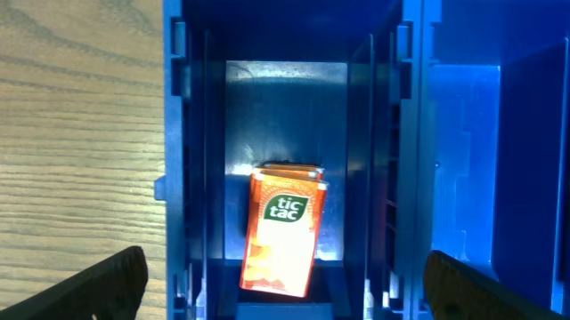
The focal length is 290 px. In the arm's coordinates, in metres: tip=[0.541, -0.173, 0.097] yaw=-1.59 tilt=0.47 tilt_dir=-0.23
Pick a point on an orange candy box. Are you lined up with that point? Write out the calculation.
Orange candy box: pixel (283, 233)
Spot straight below the gripper: (275, 230)
Error right in the picture: about 0.004 m
Error up in the picture: about -0.001 m
Picture right, in the arm's axes = (cos(yaw), sin(yaw)) = (cos(-1.59), sin(-1.59)) = (-0.019, -1.000)
Picture up, in the arm's axes = (-sin(yaw), cos(yaw)) = (1.000, -0.019)
Move = error right * picture right + error up * picture up = 0.004 * (-0.019, -1.000) + (-0.001) * (1.000, -0.019) = (-0.001, -0.004) m
New position = tip + move = (0.541, -0.173) + (-0.001, -0.004) = (0.540, -0.177) m
Distance to move = sqrt((-0.001)^2 + (-0.004)^2) = 0.004 m
Lined up (within 0.02 m)? 0.004 < 0.02, so yes
